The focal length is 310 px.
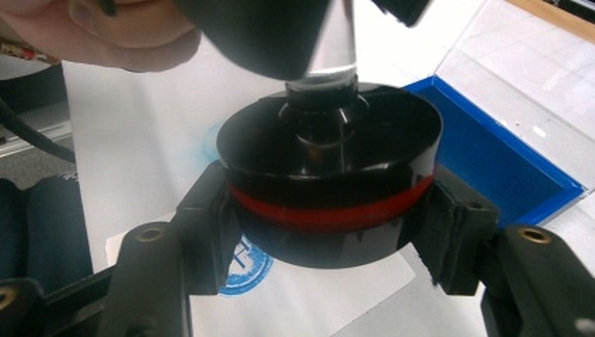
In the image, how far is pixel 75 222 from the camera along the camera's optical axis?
224 millimetres

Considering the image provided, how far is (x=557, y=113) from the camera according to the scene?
0.840ft

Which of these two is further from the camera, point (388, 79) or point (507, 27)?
point (507, 27)

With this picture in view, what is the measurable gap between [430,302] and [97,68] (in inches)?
12.67

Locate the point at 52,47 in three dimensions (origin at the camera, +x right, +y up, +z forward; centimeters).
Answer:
(-12.9, 6.5, 16.0)

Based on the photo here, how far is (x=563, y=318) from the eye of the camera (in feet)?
0.160

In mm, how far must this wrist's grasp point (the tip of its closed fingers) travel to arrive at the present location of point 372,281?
83

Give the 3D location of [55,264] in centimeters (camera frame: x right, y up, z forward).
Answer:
(-16.4, -6.5, 20.5)

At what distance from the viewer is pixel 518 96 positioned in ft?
0.879

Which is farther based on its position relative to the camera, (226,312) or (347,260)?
(226,312)

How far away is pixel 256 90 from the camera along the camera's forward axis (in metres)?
0.262

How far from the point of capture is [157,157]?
21.5 cm

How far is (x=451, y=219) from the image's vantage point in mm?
77

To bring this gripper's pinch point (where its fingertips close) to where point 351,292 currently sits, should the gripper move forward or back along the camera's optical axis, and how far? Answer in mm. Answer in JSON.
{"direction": "forward", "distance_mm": 51}

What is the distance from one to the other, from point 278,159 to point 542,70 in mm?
341

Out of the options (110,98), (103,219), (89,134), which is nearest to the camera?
(103,219)

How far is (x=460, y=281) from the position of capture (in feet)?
0.259

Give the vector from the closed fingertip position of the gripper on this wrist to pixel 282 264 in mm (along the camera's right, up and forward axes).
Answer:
(-17, -45, 59)

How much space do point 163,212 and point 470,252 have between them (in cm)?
16.9

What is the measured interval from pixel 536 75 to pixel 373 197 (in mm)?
320

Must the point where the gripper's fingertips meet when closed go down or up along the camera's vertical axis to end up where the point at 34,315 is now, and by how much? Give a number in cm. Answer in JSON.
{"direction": "down", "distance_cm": 1.9}

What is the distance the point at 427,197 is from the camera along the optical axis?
83 millimetres

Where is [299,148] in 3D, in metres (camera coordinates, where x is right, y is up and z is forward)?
(0.001, 0.005, 0.074)

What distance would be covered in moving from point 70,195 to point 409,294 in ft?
0.855

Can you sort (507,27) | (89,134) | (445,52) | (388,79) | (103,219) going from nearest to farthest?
(103,219) → (89,134) → (388,79) → (445,52) → (507,27)

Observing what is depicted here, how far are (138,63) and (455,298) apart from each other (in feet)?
0.668

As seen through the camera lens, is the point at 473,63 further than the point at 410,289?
Yes
